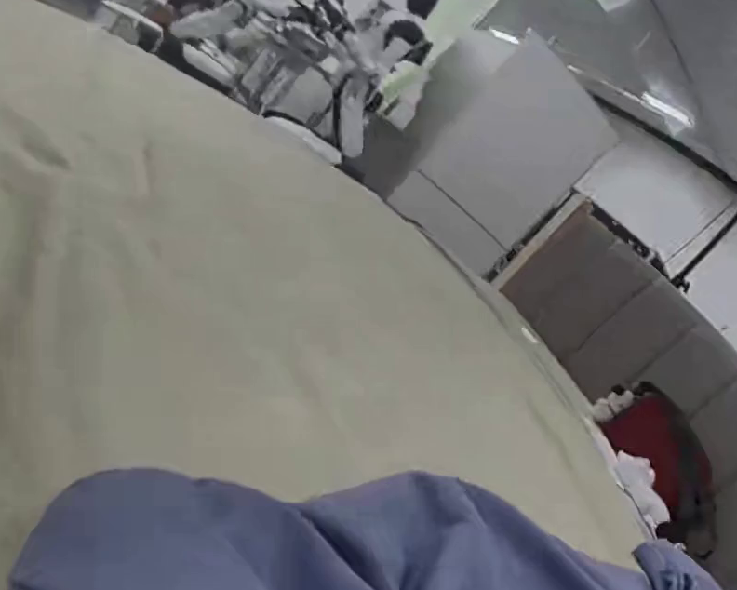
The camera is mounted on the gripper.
Pixel (455, 194) is how far from the camera?

352.7 cm.

How far off is pixel (353, 34) from whoever took this picture?

271.1 cm.

the camera and pixel (71, 194) more than 10 cm apart?

Yes.

